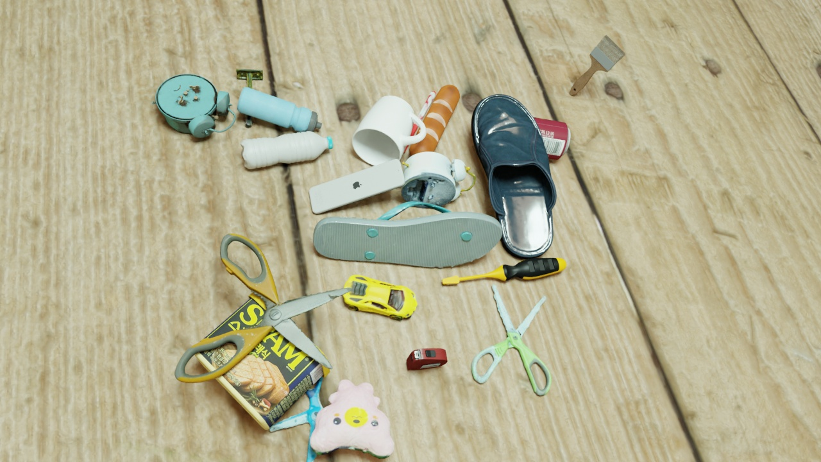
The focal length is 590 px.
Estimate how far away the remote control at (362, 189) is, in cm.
87.5
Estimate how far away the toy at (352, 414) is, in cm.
72.5
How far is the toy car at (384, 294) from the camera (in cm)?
82.5
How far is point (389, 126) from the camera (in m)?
0.877
